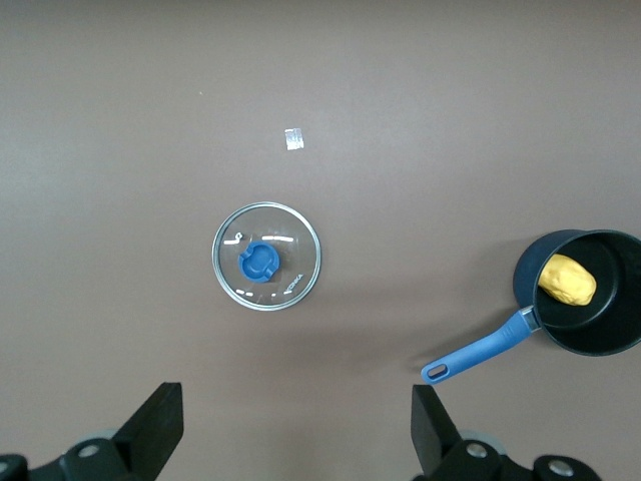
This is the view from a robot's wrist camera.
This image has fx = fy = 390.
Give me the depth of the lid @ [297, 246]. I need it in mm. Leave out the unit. 609
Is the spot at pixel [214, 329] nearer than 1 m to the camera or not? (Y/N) Y
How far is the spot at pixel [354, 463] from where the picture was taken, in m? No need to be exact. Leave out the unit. 0.65
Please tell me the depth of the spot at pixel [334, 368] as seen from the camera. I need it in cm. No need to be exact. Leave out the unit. 63
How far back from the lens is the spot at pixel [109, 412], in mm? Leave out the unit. 667
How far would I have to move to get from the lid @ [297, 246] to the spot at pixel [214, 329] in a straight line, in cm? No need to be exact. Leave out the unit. 20
